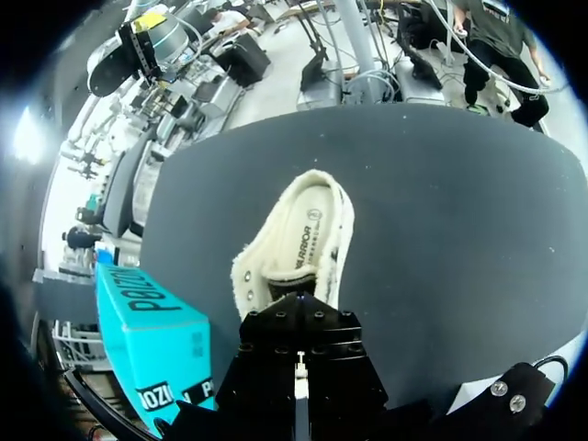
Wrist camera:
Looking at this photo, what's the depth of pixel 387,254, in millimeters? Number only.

195

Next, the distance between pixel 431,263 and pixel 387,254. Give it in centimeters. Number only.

5.2

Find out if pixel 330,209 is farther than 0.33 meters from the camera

No.

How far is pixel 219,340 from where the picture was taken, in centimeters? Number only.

26.2

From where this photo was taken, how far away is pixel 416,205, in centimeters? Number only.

19.0

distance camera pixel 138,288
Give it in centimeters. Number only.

28.2

